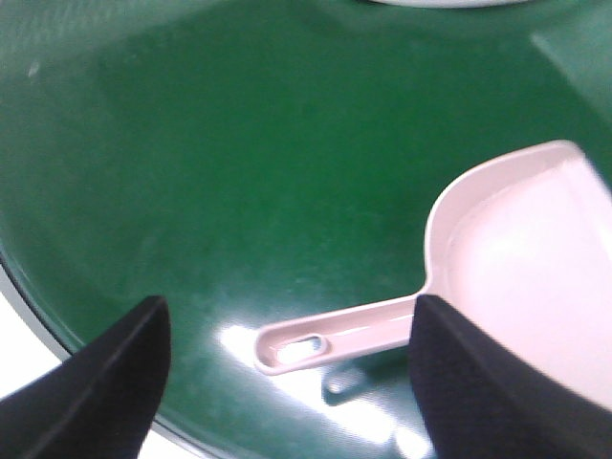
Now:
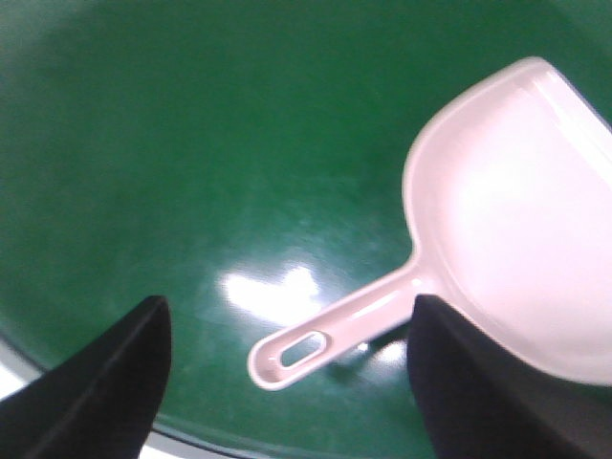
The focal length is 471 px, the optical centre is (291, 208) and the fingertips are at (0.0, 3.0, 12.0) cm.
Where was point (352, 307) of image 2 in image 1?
[357, 319]
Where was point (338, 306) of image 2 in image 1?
[344, 315]
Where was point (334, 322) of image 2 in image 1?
[336, 331]
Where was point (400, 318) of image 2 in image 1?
[402, 339]
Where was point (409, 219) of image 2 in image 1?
[427, 252]
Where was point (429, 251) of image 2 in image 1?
[440, 286]
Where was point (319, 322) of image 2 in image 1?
[323, 327]
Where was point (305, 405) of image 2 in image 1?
[289, 418]
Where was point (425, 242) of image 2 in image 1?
[437, 276]
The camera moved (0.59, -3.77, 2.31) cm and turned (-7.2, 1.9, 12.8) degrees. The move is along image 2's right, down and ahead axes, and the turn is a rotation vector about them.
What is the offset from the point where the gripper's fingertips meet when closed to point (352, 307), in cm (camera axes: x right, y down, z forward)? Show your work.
In image 1: (357, 319)
Lens distortion: small
Without the rotation = (357, 319) rotated by (7.2, -1.9, -12.8) degrees = (356, 243)
Shift in y = 243 - 307 = -64 px
Pixels from centre = 243 - 208 = 35 px
Depth = (focal length · move down - pixels from centre · move ahead) / shift = (471 · (-3.77) - 35 · 2.31) / (-64) = (-1775.67 - 80.85) / (-64) = -1856.52 / (-64) = 29.0 cm
Right of the camera = (x - centre x) · depth / focal length = (352 - 291) · 29.0 / 471 = 3.8 cm
Down from the camera = (y - centre y) · depth / focal length = (307 - 208) · 29.0 / 471 = 6.1 cm
From the fingertips = (right, down, depth) - fingertips = (3.8, 6.1, 29.0) - (0.0, 3.0, 12.0) = (3.8, 3.1, 17.0) cm
Between the fingers? no
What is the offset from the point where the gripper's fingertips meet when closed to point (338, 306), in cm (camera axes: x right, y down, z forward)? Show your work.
In image 1: (344, 315)
Lens distortion: small
Without the rotation = (344, 315) rotated by (7.2, -1.9, -12.8) degrees = (343, 242)
Shift in y = 242 - 306 = -64 px
Pixels from centre = 242 - 208 = 34 px
Depth = (focal length · move down - pixels from centre · move ahead) / shift = (471 · (-3.77) - 34 · 2.31) / (-64) = (-1775.67 - 78.54) / (-64) = -1854.21 / (-64) = 29.0 cm
Right of the camera = (x - centre x) · depth / focal length = (338 - 291) · 29.0 / 471 = 2.9 cm
Down from the camera = (y - centre y) · depth / focal length = (306 - 208) · 29.0 / 471 = 6.0 cm
From the fingertips = (right, down, depth) - fingertips = (2.9, 6.0, 29.0) - (0.0, 3.0, 12.0) = (2.9, 3.0, 17.0) cm
Between the fingers? no
